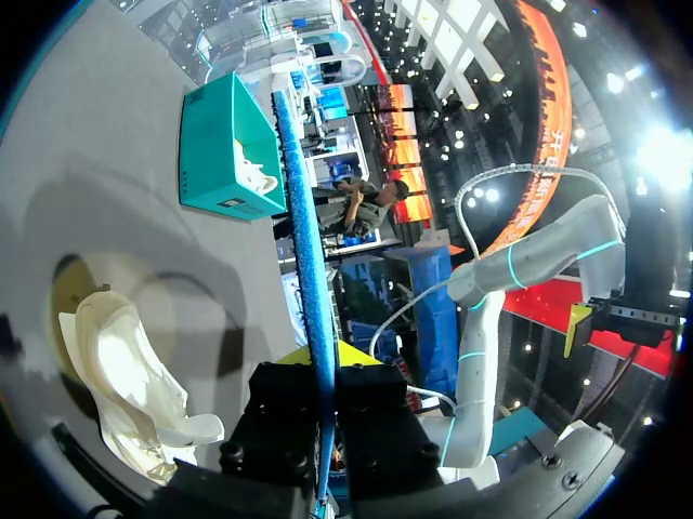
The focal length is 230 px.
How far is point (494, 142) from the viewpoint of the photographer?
3692mm

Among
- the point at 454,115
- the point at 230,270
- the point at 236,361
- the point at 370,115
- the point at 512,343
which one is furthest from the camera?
the point at 370,115

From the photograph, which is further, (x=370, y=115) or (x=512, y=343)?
(x=370, y=115)

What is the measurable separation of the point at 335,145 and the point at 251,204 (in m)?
6.14

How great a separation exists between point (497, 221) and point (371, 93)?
5050 mm

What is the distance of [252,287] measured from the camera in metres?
0.67

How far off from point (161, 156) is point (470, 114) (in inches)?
239.34

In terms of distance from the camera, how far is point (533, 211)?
9.683 ft

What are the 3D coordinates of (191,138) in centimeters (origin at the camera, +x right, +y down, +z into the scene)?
(-31.2, -25.3, 35.9)

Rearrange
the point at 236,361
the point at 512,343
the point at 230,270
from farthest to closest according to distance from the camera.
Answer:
the point at 512,343, the point at 230,270, the point at 236,361

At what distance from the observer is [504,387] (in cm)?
397.9

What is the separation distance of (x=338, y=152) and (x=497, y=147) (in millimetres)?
4118

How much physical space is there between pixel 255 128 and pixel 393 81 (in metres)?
7.24

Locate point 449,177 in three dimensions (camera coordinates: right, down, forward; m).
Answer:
(2.966, -2.183, 5.381)

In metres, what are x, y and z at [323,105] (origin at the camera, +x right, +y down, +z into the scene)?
(-0.473, -4.486, 5.598)

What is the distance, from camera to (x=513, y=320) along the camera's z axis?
392.0 cm

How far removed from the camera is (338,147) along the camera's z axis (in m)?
5.89

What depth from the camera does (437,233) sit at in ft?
18.58

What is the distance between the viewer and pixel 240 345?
516 millimetres

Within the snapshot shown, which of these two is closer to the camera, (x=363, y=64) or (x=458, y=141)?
(x=363, y=64)

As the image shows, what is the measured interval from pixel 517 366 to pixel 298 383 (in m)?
6.01

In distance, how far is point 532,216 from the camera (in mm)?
3014

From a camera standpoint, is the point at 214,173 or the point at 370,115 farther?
the point at 370,115
